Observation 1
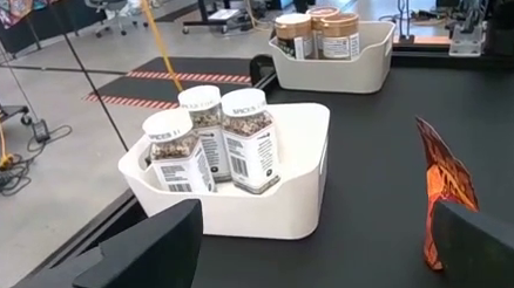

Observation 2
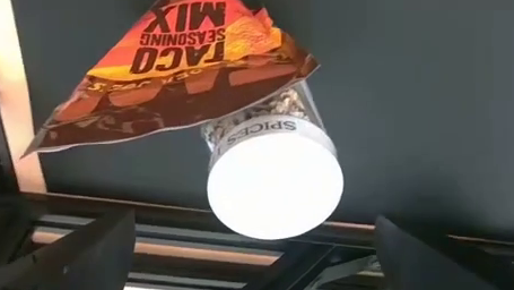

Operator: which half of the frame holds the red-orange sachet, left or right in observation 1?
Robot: Right.
